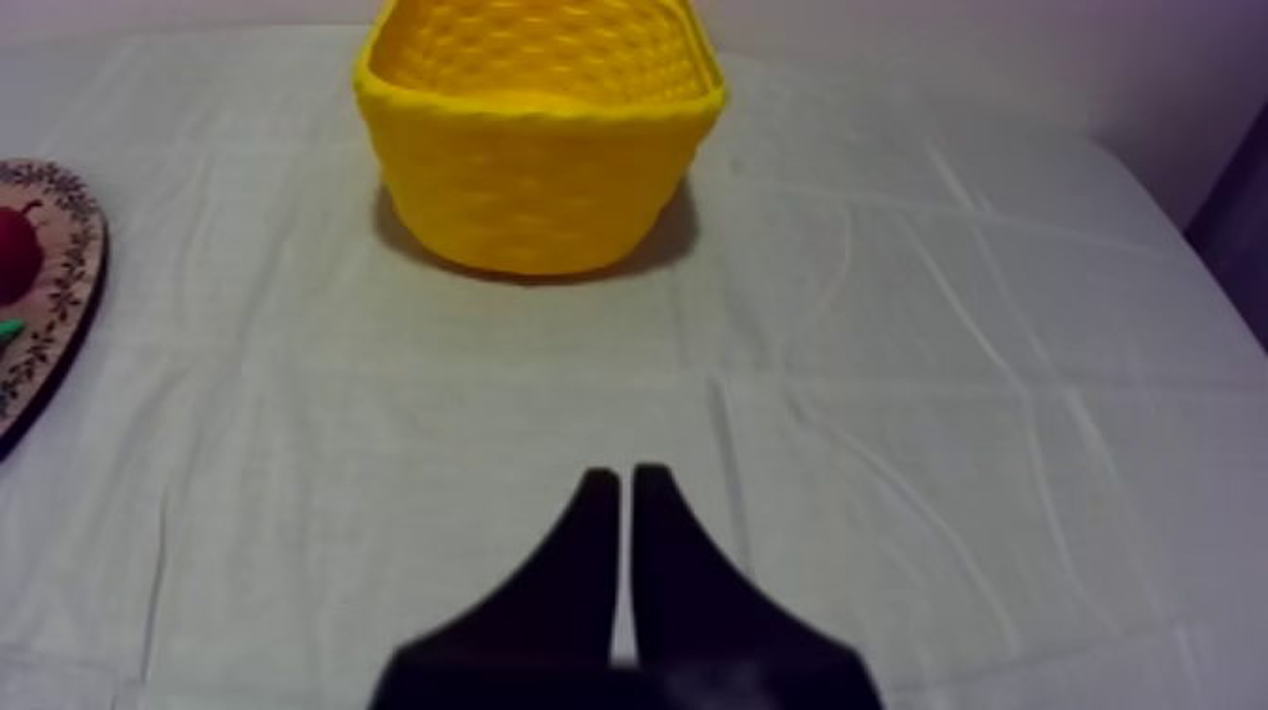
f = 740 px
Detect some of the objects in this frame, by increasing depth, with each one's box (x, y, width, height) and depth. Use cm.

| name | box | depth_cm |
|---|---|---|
| yellow woven basket | [355, 0, 370, 276] | 30.2 |
| floral patterned plate | [0, 161, 108, 300] | 33.2 |
| white tablecloth | [0, 26, 1268, 684] | 39.6 |

